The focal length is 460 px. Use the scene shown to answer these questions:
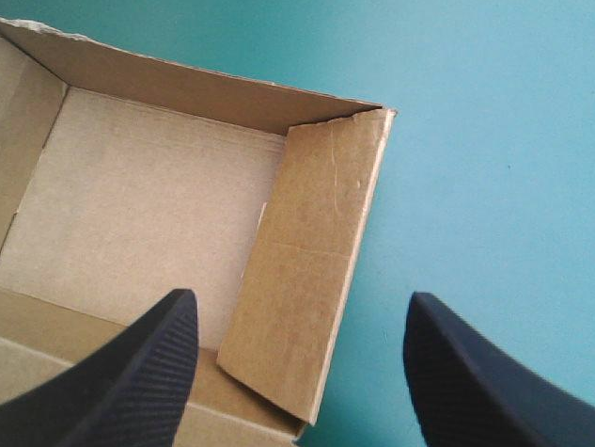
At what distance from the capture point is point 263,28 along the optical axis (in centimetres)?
39.0

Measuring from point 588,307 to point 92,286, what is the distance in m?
0.368

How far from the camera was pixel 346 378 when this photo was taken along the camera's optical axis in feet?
1.130

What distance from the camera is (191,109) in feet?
1.210

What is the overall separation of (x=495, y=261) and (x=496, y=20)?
7.60 inches

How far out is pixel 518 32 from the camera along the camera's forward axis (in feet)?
1.203

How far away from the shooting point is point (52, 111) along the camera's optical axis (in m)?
0.389

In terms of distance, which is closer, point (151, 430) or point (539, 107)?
point (151, 430)

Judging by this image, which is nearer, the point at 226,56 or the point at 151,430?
the point at 151,430

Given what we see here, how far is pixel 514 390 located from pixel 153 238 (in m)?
0.330

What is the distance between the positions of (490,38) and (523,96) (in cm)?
5.5

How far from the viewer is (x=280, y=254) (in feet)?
1.011

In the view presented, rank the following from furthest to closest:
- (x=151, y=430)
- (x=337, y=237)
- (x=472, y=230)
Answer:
(x=472, y=230)
(x=337, y=237)
(x=151, y=430)

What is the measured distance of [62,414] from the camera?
67mm

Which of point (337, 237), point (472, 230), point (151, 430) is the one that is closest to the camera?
point (151, 430)

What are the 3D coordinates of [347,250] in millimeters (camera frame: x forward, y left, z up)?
(252, -27, -15)

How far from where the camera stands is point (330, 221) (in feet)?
0.896

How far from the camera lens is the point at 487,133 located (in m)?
0.358

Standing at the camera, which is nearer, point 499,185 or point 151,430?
point 151,430

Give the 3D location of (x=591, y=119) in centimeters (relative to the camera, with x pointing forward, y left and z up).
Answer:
(35.1, -22.2, 7.9)

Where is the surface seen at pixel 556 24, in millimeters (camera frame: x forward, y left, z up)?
(364, -205, 157)

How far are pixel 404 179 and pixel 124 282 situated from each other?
23.3 centimetres

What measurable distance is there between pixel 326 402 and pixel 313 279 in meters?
0.122
